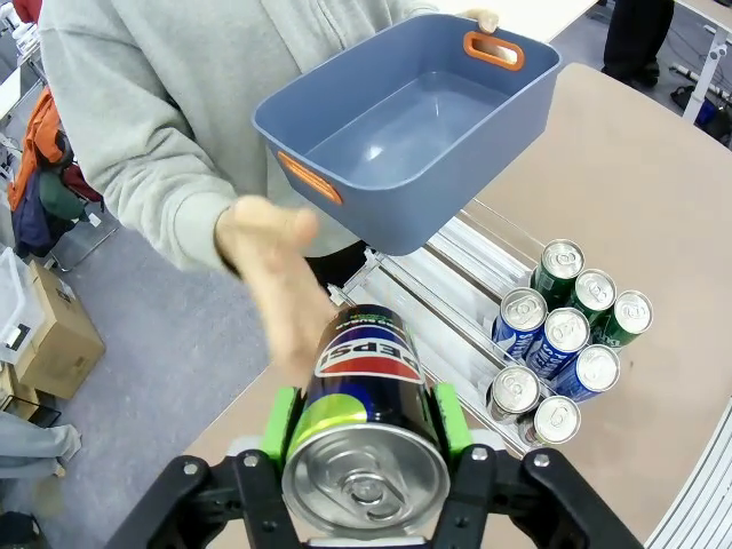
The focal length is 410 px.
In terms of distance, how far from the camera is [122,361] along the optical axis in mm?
1678

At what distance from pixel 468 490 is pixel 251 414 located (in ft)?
1.794

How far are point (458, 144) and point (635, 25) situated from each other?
2.063 meters

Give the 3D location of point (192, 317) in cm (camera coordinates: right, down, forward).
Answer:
(-77.3, 17.0, 171.1)

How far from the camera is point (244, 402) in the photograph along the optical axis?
23.19 inches

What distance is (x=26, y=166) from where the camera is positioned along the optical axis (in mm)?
1547

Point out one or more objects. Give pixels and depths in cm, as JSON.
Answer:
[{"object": "dark Pepsi beverage can", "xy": [368, 378], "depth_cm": 12.6}]

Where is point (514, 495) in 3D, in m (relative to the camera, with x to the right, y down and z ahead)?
(0.040, 0.059, 0.097)

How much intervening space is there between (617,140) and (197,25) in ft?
2.390

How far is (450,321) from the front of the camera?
577mm

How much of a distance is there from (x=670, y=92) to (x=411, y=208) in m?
2.491

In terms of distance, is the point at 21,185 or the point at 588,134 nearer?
the point at 588,134

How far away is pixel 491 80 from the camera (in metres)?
0.442

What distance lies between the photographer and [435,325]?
57.8 cm

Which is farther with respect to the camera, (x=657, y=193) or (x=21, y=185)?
(x=21, y=185)

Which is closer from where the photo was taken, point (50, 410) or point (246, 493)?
point (246, 493)

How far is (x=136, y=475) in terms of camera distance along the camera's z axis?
4.657 ft

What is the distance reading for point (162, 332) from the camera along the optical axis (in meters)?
1.705
